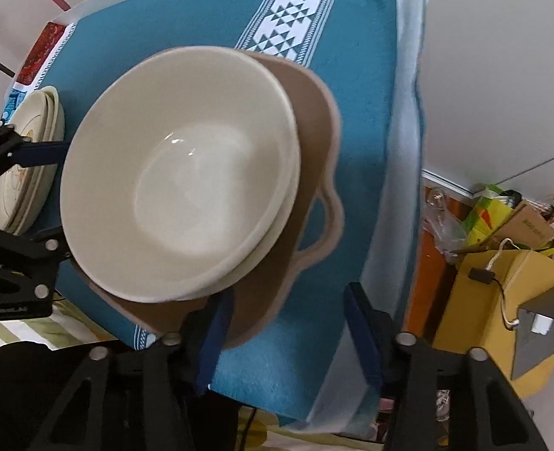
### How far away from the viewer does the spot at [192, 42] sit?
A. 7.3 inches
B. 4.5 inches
A

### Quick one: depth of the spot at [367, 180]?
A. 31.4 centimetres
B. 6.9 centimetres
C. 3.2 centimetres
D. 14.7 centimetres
D

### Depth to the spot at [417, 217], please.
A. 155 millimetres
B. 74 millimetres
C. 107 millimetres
C

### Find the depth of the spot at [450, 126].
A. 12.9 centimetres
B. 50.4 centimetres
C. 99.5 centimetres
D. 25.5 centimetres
B

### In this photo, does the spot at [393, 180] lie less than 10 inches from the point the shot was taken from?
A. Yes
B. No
A

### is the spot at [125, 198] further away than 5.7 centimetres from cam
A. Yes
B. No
A

